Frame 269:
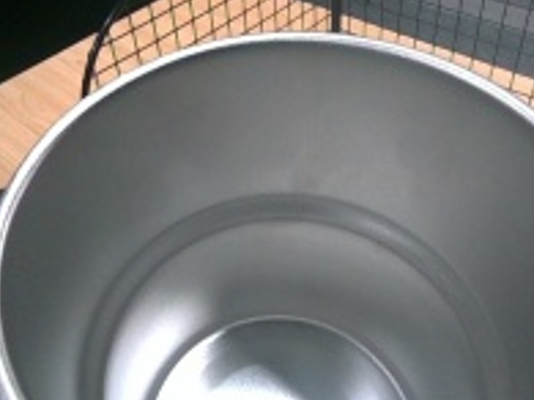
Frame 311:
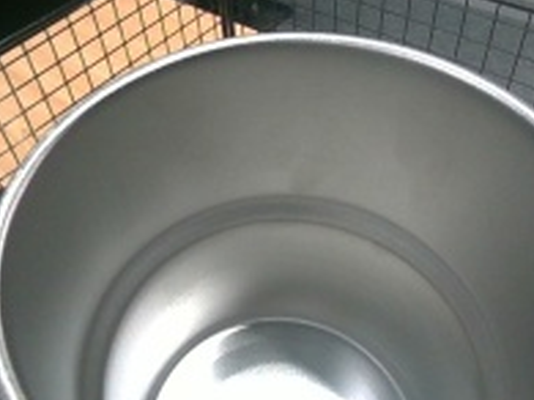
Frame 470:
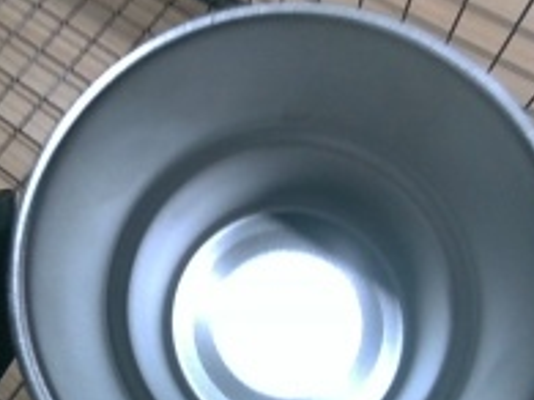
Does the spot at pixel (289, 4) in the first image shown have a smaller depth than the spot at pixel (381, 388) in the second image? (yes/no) no
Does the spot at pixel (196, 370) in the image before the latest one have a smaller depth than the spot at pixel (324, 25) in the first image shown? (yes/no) yes
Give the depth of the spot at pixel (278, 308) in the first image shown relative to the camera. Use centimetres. approximately 12 centimeters
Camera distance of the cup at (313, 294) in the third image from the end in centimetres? approximately 11 centimeters
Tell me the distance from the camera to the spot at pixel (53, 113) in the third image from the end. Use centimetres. approximately 48 centimeters
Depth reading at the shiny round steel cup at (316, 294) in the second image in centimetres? approximately 12 centimeters
